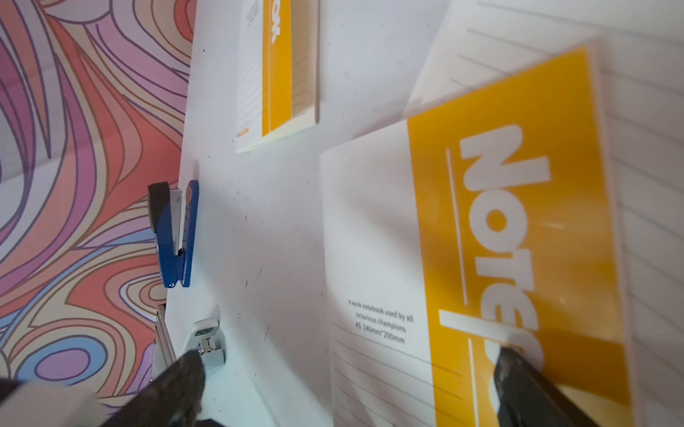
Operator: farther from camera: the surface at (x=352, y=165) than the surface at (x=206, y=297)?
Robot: nope
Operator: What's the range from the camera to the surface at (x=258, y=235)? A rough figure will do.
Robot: It's 295 mm away.
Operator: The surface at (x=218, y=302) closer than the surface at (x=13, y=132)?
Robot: yep
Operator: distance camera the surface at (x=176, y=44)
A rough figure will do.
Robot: I'd say 534 mm.
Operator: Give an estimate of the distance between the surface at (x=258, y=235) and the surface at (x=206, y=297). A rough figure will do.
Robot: Around 176 mm, point to point.
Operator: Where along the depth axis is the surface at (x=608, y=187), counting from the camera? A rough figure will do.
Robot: Maybe 90 mm.
